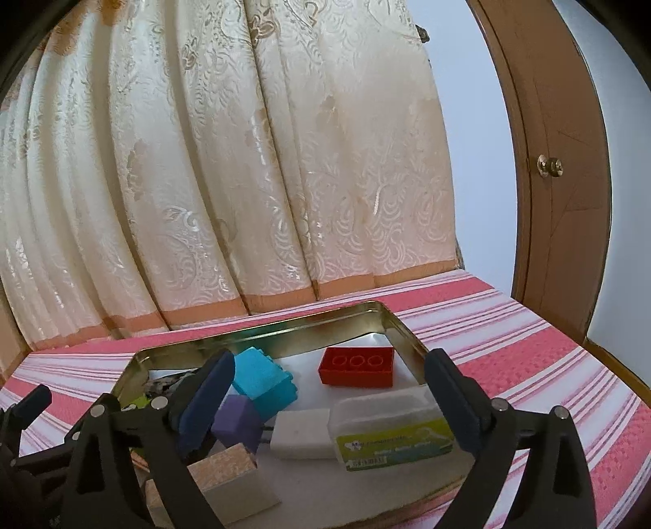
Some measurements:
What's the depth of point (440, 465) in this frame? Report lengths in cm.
Looks like 11.7 centimetres.
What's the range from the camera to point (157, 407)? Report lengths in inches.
Its depth is about 2.4 inches.
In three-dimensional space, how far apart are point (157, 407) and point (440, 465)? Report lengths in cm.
They're about 16.0 centimetres apart.
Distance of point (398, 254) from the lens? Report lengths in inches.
Around 15.2 inches.
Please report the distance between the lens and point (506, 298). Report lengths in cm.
It's roughly 30.0 centimetres from the lens.
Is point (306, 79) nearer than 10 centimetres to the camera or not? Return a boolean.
False
